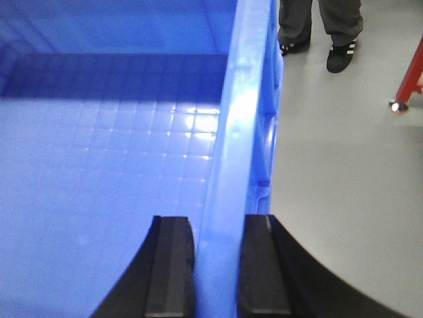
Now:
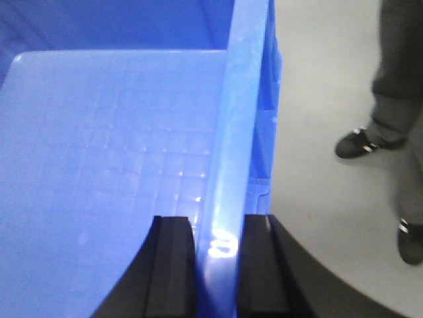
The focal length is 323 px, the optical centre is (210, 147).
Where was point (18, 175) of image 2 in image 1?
[20, 175]
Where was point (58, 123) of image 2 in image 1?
[60, 123]
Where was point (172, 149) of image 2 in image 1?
[173, 149]
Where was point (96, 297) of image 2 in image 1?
[98, 297]
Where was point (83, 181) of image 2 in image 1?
[85, 181]
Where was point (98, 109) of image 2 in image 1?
[100, 110]
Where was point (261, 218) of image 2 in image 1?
on the gripper
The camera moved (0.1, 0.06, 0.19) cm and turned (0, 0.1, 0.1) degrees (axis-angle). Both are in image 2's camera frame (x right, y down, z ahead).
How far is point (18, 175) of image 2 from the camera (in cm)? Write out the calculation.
Same point in image 1: (20, 175)
Lens distortion: small
Corrected for the turn = (20, 175) rotated by (0, -0.1, -0.1) degrees = (19, 175)
Disparity in x = 19 − 18 = 1 px, too small to triangulate
Estimated depth ≈ 33.1 cm
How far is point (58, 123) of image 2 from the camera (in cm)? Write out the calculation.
Same point in image 1: (60, 123)
Lens distortion: small
Corrected for the turn = (60, 123) rotated by (0, -0.1, -0.1) degrees = (59, 123)
Disparity in x = 59 − 58 = 1 px, too small to triangulate
Estimated depth ≈ 33.8 cm
